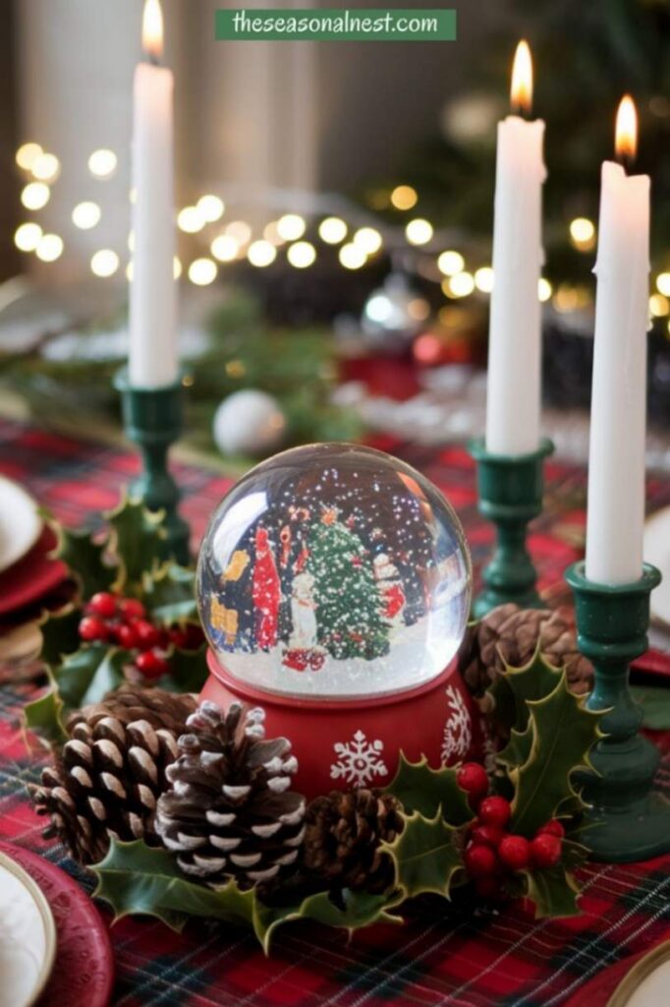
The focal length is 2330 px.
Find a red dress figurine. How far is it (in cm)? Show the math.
Location: (265, 591)
Endpoints: (262, 528), (267, 649)
Apparent size = √((267 − 262)² + (649 − 528)²) = 121 px
Real size ≈ 4.5 cm
Distance = focal length × real size ÷ apparent size = 2330 × 4.5 ÷ 121 = 86.7 cm
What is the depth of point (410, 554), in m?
0.856
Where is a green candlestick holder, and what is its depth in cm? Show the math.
Location: (154, 448)
Endpoints: (124, 368), (178, 561)
Apparent size = √((178 − 124)² + (561 − 368)²) = 200 px
Real size ≈ 9.2 cm
Distance = focal length × real size ÷ apparent size = 2330 × 9.2 ÷ 200 = 107.2 cm
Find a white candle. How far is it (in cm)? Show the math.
Location: (618, 370)
Endpoints: (614, 583), (626, 99)
Apparent size = √((626 − 614)² + (583 − 99)²) = 484 px
Real size ≈ 17.8 cm
Distance = focal length × real size ÷ apparent size = 2330 × 17.8 ÷ 484 = 85.7 cm
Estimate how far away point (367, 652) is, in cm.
84.6
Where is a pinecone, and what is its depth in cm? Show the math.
Location: (231, 799)
Endpoints: (214, 703), (241, 884)
Apparent size = √((241 − 214)² + (884 − 703)²) = 183 px
Real size ≈ 6.3 cm
Distance = focal length × real size ÷ apparent size = 2330 × 6.3 ÷ 183 = 80.2 cm
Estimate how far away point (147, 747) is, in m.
0.835
